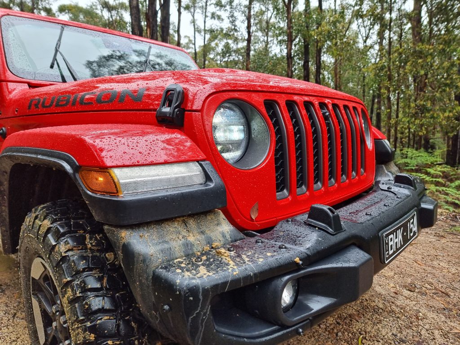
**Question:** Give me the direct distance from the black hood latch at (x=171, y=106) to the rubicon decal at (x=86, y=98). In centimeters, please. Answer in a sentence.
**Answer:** The black hood latch at (x=171, y=106) and the rubicon decal at (x=86, y=98) sit about 38.5 cm from each other.

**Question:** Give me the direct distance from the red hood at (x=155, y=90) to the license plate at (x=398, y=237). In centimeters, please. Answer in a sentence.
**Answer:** The red hood at (x=155, y=90) and the license plate at (x=398, y=237) sit about 90.5 cm from each other.

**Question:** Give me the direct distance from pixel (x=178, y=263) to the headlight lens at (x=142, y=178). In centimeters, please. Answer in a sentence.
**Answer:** Pixel (x=178, y=263) and the headlight lens at (x=142, y=178) sit about 22.5 cm from each other.

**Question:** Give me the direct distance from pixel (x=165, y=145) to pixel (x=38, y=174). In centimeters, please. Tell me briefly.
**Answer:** Pixel (x=165, y=145) and pixel (x=38, y=174) sit about 60.9 cm from each other.

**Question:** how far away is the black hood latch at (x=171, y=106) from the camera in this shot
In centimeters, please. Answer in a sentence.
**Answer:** The black hood latch at (x=171, y=106) appears at a camera distance of 124.9 cm.

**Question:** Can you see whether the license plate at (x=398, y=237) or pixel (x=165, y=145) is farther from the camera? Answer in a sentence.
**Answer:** Between the license plate at (x=398, y=237) and pixel (x=165, y=145), the one lying at greater depth is the license plate at (x=398, y=237).

